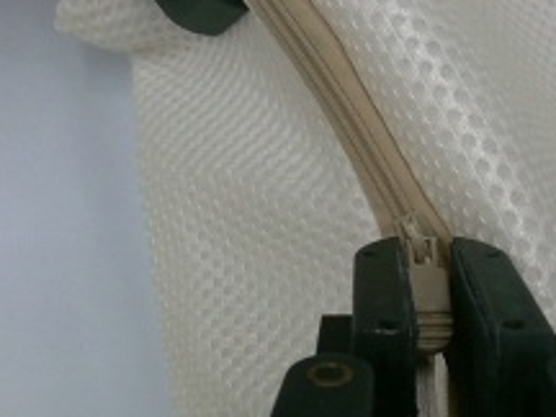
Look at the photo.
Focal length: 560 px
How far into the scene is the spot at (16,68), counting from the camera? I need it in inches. 8.1 inches
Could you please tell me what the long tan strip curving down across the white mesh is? It is a closed zipper sewn into the mesh fabric.
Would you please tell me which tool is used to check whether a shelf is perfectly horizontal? A spirit level
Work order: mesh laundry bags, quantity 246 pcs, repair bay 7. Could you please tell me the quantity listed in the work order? 246 pcs
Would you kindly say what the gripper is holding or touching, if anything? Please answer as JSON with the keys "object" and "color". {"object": "zipper slider", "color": "tan"}
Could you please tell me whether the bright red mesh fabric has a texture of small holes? The mesh fabric does have a texture of small holes, but it is white or cream rather than bright red.
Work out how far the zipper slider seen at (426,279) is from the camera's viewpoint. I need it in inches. 3.7 inches
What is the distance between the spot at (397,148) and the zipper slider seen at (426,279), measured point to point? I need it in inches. 1.1 inches
